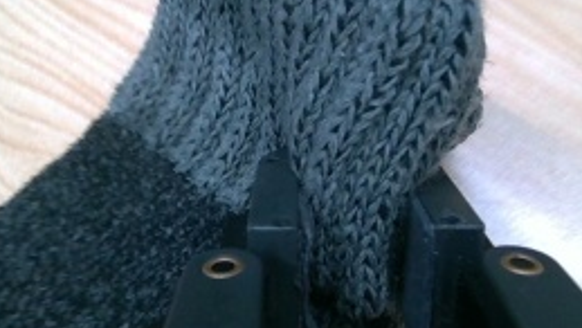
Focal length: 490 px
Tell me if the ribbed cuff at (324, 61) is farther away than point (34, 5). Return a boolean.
False
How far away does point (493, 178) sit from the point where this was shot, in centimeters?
Roughly 12.5 cm.
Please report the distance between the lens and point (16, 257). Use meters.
Looks like 0.105 m.
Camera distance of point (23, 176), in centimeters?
Roughly 14.4 cm.
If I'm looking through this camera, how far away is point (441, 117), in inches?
Its depth is about 3.2 in.
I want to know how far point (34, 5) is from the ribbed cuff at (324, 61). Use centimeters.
About 13.6 cm, straight-line.
